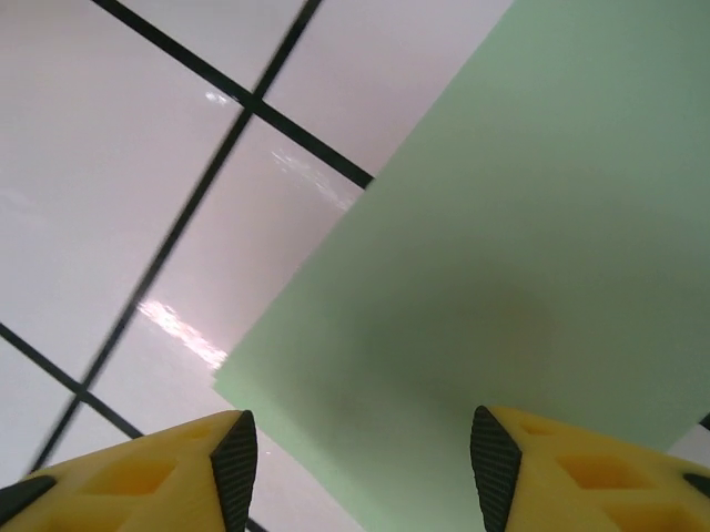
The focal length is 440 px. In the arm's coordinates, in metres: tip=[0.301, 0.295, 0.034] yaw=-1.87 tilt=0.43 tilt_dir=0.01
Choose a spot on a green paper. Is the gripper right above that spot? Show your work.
Green paper: at (521, 263)
Spot straight below the gripper: (376, 394)
Error right in the image: about 0.037 m
Error up in the image: about 0.034 m
Image right, in the arm's axes = (cos(yaw), sin(yaw)) = (cos(-1.87), sin(-1.87)) = (-0.295, -0.956)
Image up, in the arm's axes = (-sin(yaw), cos(yaw)) = (0.956, -0.295)
Move = error right * image right + error up * image up = 0.037 * (-0.295, -0.956) + 0.034 * (0.956, -0.295) = (0.022, -0.045) m
Target = tip + move = (0.301, 0.295) + (0.022, -0.045) = (0.323, 0.250) m
Distance to move = sqrt(0.022^2 + (-0.045)^2) = 0.050 m
Lined up (within 0.02 m)? 0.050 >= 0.02, so no
